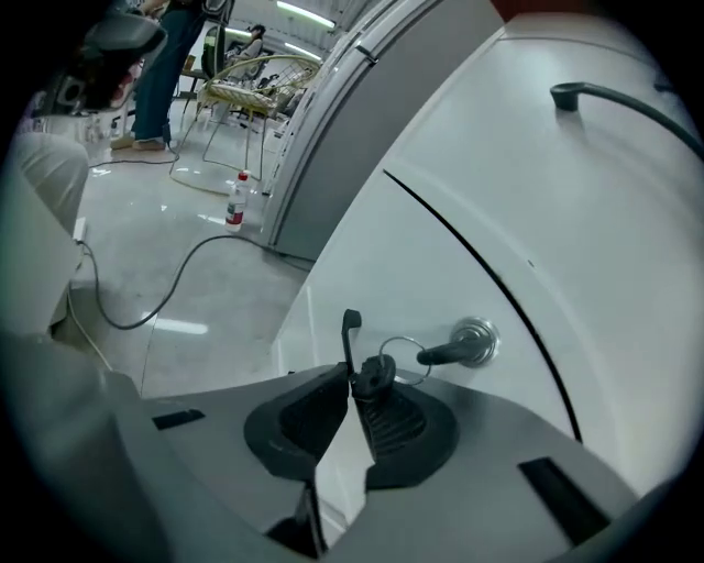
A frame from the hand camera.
Relative to the camera, the thin black handle at x=350, y=327 sits at a depth of 0.128 m.
A string stretched from the drawer at x=463, y=242 to the thin black handle at x=350, y=327 would measure 0.097 m.
By my estimate, the spot at pixel x=418, y=207 is 0.095 m from the camera.
